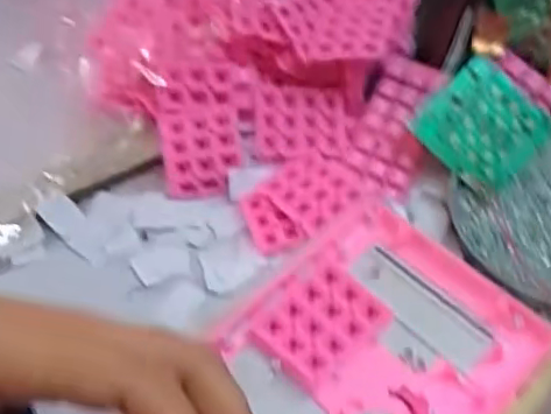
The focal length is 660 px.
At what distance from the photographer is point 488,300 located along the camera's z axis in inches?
13.49

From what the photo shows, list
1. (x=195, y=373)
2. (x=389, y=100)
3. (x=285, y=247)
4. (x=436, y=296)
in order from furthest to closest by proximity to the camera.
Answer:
(x=389, y=100), (x=285, y=247), (x=436, y=296), (x=195, y=373)

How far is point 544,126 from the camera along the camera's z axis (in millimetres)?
420

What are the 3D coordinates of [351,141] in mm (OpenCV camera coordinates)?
(51, -43, 445)

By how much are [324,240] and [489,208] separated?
113 millimetres

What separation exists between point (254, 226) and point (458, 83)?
15.6 centimetres

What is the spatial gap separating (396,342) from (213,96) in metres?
0.204

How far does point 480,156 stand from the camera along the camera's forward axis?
0.416 metres

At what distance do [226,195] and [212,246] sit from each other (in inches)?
1.45

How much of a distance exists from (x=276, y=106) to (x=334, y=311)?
0.168 metres

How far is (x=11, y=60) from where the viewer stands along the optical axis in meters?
0.539

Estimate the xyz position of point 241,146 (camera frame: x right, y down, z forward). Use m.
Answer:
(-0.022, -0.041, 0.460)

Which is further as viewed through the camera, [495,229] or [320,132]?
[320,132]

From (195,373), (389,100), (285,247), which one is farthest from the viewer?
(389,100)

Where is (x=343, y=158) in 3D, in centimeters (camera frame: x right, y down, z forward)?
(4.5, -3.2, 43.8)

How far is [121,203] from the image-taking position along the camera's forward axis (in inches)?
17.72

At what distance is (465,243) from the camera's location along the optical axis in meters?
0.398

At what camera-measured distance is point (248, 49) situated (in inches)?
18.12

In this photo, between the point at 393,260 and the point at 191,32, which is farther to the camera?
the point at 191,32

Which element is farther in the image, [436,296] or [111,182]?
[111,182]

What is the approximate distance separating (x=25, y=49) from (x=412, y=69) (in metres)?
0.296

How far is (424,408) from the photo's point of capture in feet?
1.026

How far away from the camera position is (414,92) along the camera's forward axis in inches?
17.12
